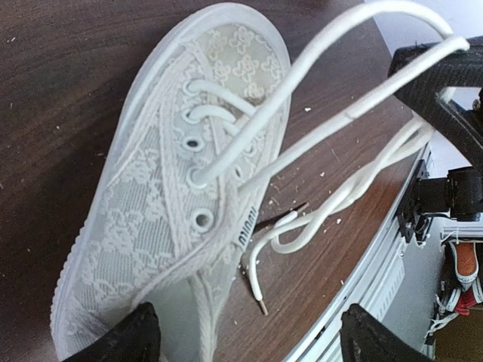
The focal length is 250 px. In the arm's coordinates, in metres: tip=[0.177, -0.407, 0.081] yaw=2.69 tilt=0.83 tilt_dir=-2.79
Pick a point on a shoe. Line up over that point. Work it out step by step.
Shoe: pixel (192, 164)
Where the gripper would land: (182, 283)
Offset right in the picture ≈ -0.023 m (measured in the arm's xy plane; from this camera angle, the point appears right of the landing spot)
Offset up in the picture ≈ 0.061 m
Picture right, in the arm's axes = (cos(yaw), sin(yaw)) = (cos(2.69), sin(2.69)) = (-0.900, 0.436)
Picture up, in the arm's axes = (-sin(yaw), cos(yaw)) = (-0.436, -0.900)
Move = offset right × picture right + offset up × picture up = -0.023 × (-0.900, 0.436) + 0.061 × (-0.436, -0.900) = (-0.006, -0.065) m
Goal = tip + move = (0.177, -0.407) + (-0.006, -0.065) = (0.171, -0.472) m
Distance to move = √((-0.006)² + (-0.065)²) = 0.065 m
Lined up to begin with (within 0.02 m)? 0.065 ≥ 0.02, so no
